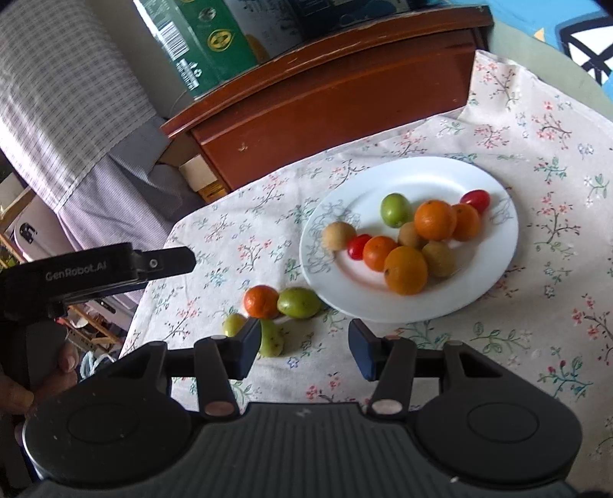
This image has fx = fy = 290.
**Question:** Is the white oval plate at (498,245) set back farther from the camera than the floral tablecloth at (536,161)?
[A] No [B] Yes
**Answer:** A

**Question:** I need to know which is nearer the camera, pixel (146,277) or pixel (422,122).
[A] pixel (146,277) [B] pixel (422,122)
**Answer:** A

**Question:** Give me the depth of pixel (194,176).
[A] 573 mm [B] 290 mm [C] 805 mm [D] 408 mm
**Answer:** A

